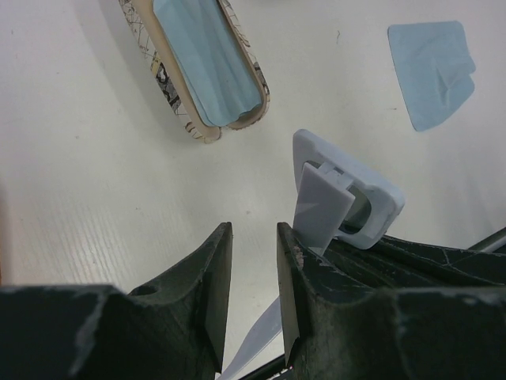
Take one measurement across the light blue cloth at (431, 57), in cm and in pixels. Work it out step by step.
Actual size ≈ 12.6 cm
Endpoints: (421, 24), (449, 115)
Apparent size = √((449 - 421)² + (115 - 24)²) = 95 px
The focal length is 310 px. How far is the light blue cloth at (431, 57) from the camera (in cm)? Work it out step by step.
Distance = focal length × actual size / apparent size = 310 × 12.6 / 95 = 41.1 cm
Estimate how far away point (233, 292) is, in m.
0.30
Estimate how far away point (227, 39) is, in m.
0.28
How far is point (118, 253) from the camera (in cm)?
27.3
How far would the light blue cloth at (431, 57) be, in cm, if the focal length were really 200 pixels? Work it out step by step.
Distance = focal length × actual size / apparent size = 200 × 12.6 / 95 = 26.5 cm
